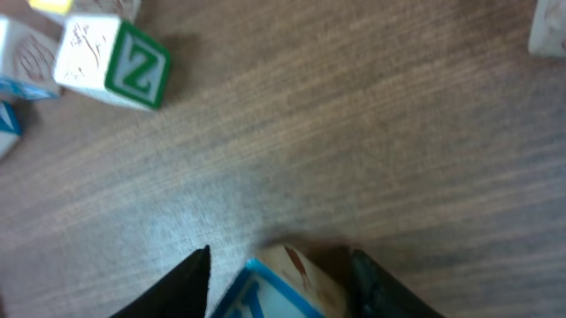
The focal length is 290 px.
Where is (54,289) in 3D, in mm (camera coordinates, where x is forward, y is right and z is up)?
(144, -115, -67)

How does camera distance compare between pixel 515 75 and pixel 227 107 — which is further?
pixel 227 107

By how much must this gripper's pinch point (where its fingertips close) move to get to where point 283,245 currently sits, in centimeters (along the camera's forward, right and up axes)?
(1.2, 0.1, 0.3)

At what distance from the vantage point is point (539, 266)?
0.084 meters

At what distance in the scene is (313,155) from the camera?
111 millimetres

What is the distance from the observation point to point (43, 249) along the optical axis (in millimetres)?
151

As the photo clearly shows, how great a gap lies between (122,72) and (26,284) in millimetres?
128

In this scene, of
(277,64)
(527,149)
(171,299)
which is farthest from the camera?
(277,64)

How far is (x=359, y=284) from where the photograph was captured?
0.276ft

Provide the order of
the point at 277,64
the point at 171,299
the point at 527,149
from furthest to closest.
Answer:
the point at 277,64
the point at 527,149
the point at 171,299

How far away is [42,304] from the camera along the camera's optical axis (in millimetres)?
145

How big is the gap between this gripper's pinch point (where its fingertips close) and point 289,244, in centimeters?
1.5

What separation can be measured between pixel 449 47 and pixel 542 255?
0.238 feet

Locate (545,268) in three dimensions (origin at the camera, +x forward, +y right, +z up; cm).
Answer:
(8.3, 7.7, -3.2)

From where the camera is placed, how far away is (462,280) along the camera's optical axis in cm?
8.9

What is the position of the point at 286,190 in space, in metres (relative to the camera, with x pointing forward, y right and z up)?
(0.113, 0.002, -0.013)

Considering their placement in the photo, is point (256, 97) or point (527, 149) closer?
point (527, 149)

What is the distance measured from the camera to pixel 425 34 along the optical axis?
105 mm

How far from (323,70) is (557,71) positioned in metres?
0.075

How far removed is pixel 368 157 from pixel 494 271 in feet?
0.169

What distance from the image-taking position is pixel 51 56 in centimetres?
15.7

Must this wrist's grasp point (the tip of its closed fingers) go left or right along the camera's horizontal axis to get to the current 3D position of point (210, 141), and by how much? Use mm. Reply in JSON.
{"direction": "left", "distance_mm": 31}

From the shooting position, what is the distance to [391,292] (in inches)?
2.54

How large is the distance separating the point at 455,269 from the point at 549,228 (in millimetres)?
29

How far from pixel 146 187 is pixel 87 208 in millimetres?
39

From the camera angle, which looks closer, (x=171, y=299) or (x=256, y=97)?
(x=171, y=299)

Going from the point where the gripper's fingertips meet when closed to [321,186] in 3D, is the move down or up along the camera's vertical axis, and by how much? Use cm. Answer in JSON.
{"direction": "up", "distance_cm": 2.4}
